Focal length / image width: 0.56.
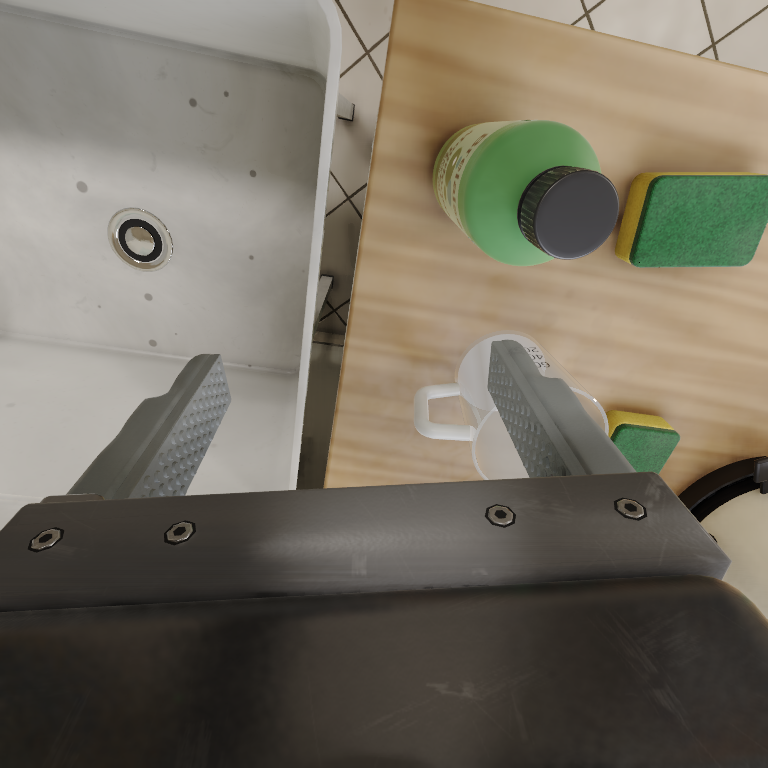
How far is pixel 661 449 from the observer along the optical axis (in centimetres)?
43.4

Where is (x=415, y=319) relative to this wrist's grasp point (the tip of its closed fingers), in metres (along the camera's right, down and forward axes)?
(0.037, -0.052, 0.230)

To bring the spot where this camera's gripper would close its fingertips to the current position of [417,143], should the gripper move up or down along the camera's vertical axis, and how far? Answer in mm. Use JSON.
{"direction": "up", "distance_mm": 171}

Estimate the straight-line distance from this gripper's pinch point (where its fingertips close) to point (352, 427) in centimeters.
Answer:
29.0

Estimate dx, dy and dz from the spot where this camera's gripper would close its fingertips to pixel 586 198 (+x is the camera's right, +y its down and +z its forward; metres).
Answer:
(0.088, -0.067, 0.008)

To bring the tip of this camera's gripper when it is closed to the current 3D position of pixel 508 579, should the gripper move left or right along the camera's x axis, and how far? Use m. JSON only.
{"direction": "right", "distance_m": 0.027}

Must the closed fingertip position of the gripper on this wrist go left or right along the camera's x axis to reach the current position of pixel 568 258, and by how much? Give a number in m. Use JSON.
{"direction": "right", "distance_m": 0.085}

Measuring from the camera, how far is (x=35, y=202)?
0.62m

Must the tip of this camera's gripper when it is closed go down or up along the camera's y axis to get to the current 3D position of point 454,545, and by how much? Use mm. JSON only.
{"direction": "down", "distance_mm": 29}

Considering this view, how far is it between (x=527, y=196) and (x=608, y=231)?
0.04 metres

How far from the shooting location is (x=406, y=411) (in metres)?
0.44

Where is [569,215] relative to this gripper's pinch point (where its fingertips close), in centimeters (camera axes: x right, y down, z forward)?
(8.2, -6.1, 1.1)

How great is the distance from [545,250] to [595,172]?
3.2 cm

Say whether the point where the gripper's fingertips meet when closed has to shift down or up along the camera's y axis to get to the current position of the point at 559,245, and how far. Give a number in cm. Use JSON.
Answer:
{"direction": "up", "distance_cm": 5.1}

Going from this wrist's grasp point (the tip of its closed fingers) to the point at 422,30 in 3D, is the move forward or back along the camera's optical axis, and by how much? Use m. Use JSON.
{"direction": "forward", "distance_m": 0.129}

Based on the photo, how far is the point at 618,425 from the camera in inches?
16.79

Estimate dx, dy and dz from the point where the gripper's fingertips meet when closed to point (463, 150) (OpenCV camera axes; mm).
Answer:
(54, -127, 87)

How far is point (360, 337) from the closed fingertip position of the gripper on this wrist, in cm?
24.0

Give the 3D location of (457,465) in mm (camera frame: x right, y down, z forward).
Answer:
(79, 87, 478)

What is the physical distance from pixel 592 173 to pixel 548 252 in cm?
3.1
